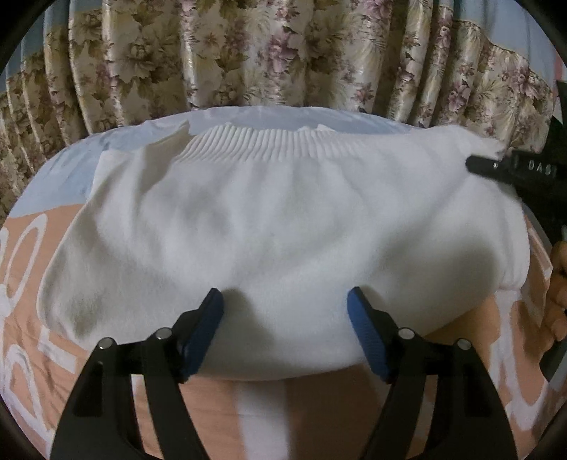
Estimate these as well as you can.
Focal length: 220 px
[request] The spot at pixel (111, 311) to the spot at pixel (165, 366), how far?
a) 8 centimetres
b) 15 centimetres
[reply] a)
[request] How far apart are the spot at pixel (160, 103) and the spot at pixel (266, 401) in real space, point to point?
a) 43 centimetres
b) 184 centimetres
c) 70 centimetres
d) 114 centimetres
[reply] c)
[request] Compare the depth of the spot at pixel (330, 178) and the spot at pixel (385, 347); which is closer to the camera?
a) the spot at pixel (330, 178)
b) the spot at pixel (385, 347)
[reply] b)
